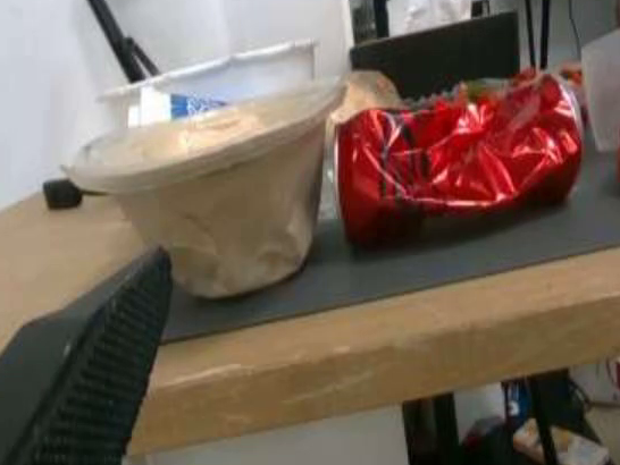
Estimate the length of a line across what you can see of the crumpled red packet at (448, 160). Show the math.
Physical size ≈ 12.6 cm
Opposite edges: (339, 187), (581, 129)
Size in pixels = √((581 − 339)² + (187 − 129)²) = 249 px
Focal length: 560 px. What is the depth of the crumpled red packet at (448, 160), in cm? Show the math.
Depth = focal length × physical size / size in pixels = 560 × 12.6 / 249 = 28.3 cm
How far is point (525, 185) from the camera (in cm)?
28.0
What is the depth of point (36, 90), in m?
0.838
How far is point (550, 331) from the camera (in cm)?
21.4
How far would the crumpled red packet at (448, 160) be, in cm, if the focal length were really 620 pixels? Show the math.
Depth = focal length × physical size / size in pixels = 620 × 12.6 / 249 = 31.4 cm
